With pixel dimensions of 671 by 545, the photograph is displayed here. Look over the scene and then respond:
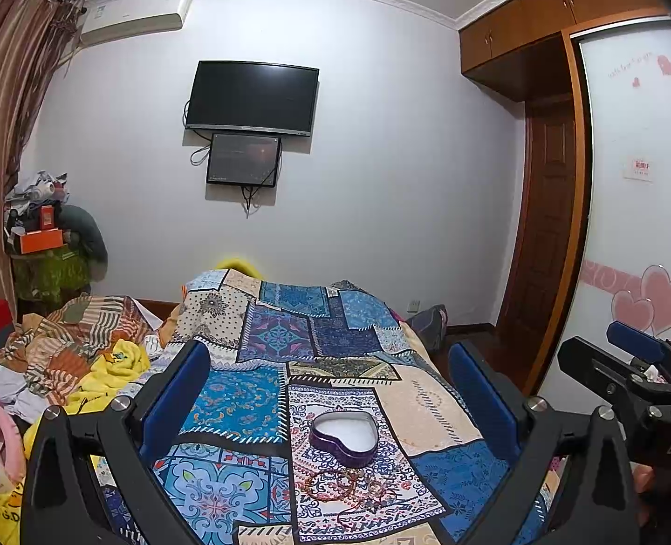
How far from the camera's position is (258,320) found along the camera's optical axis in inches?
32.29

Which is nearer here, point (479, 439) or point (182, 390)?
point (182, 390)

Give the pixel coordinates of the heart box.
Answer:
(345,437)

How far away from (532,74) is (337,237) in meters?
1.787

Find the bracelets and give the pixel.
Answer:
[350, 483]

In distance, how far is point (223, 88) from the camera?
49.72 inches

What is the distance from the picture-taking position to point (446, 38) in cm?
150.4

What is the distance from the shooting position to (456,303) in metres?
2.090

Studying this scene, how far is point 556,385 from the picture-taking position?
3.184 feet

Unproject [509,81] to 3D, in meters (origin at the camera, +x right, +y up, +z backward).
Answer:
(1.283, 1.372, -1.454)

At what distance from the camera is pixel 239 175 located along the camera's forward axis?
1421 millimetres

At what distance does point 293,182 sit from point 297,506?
155.2cm

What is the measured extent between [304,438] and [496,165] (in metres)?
2.231

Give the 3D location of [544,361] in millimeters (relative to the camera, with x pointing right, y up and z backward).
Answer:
(987, -431, -1042)

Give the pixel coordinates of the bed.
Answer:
(427, 409)

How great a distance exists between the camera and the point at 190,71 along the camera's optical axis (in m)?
1.238

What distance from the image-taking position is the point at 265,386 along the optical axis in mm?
510

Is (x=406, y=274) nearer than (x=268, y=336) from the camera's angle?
No

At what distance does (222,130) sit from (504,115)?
2101 mm
